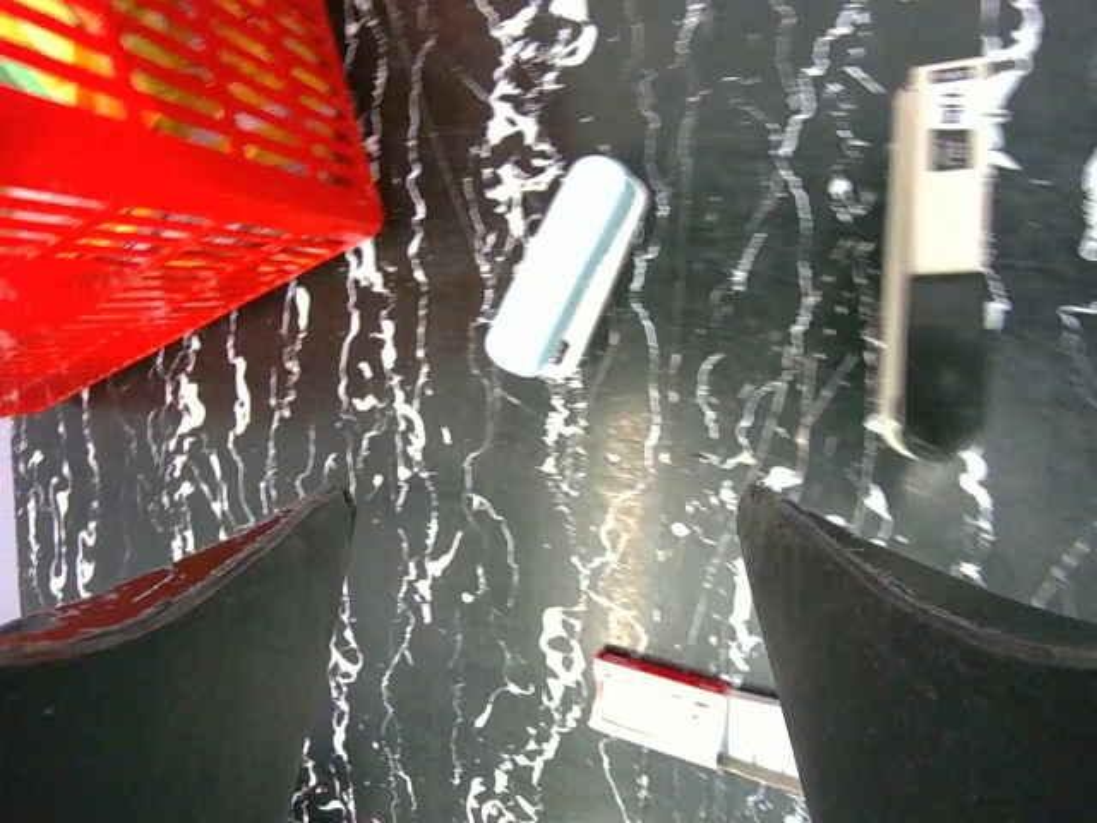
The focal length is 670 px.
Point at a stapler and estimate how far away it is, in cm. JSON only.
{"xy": [566, 275], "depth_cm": 29.9}
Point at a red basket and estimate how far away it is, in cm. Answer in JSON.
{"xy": [184, 170], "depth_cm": 25.4}
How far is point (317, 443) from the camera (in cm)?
43.2
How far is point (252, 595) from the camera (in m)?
0.099
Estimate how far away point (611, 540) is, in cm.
35.2
